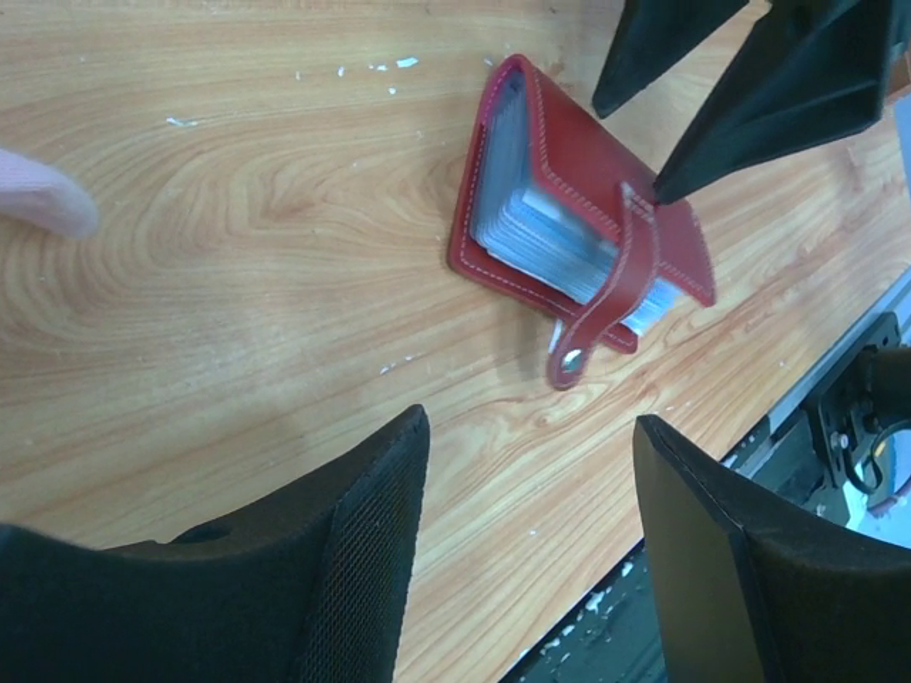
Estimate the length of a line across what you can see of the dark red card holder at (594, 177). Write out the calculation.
Actual size ≈ 7.6 cm
Opposite edges: (488, 285), (636, 158)
Size in pixels = √((636 − 488)² + (285 − 158)²) = 195 px
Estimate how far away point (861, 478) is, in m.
0.446
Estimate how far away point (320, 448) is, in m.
0.176
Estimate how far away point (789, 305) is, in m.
0.404
